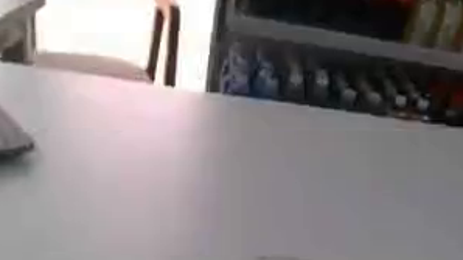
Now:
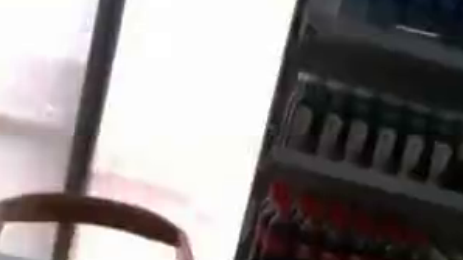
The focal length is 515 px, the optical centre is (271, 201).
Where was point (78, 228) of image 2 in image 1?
out of view
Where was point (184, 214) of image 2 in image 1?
out of view
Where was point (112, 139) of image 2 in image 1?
out of view
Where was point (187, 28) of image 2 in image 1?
out of view
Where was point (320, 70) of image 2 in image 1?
out of view
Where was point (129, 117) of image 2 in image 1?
out of view
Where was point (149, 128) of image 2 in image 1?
out of view
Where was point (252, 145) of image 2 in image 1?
out of view
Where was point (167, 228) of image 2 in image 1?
out of view
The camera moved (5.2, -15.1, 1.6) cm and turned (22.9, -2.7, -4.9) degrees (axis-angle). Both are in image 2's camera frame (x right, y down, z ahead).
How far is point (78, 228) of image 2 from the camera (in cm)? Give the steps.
Match in image 1: out of view, so can't triangulate
Estimated depth: about 189.3 cm
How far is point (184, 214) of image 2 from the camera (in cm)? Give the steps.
Match in image 1: out of view, so can't triangulate
Estimated depth: about 189.4 cm
